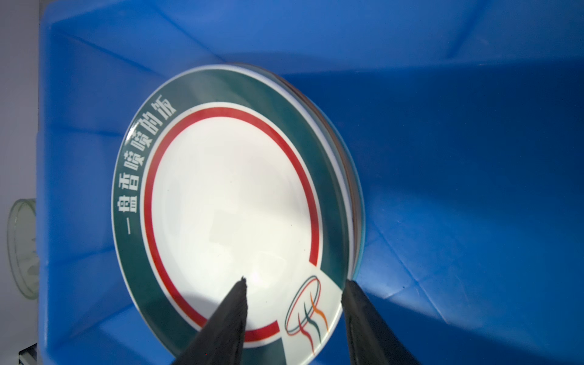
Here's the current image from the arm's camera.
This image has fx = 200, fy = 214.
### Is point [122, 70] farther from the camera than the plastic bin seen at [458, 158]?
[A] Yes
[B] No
[A] Yes

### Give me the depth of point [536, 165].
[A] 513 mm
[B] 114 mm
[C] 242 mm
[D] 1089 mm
[B] 114 mm

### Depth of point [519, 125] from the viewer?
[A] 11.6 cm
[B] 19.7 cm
[A] 11.6 cm

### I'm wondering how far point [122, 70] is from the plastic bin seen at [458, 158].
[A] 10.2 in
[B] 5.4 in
[A] 10.2 in

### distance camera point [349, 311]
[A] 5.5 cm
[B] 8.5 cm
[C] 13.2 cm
[B] 8.5 cm

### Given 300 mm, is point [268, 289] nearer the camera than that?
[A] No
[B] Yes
[B] Yes

